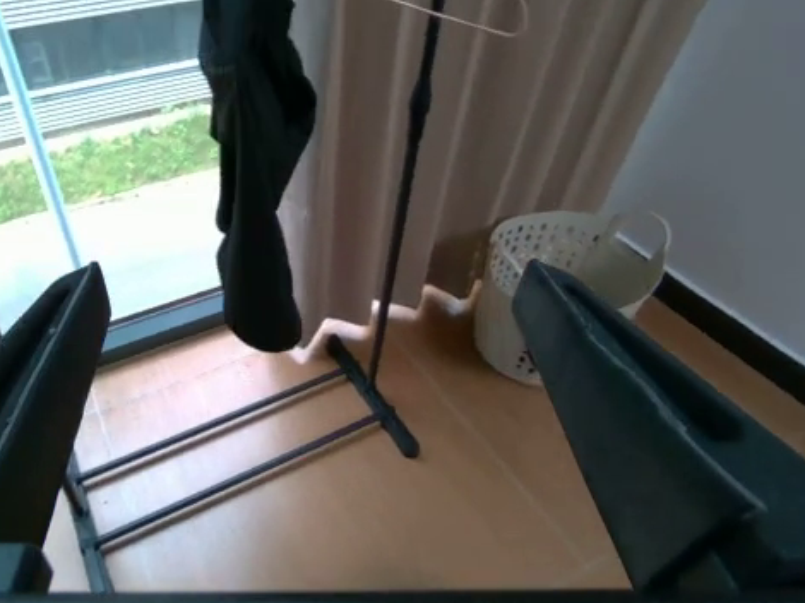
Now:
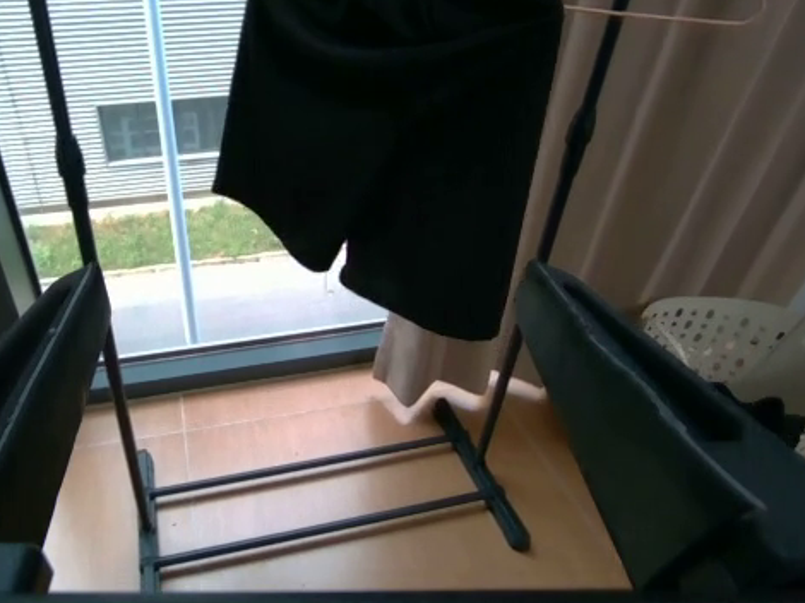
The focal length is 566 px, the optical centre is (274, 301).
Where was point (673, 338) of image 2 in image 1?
[518, 249]
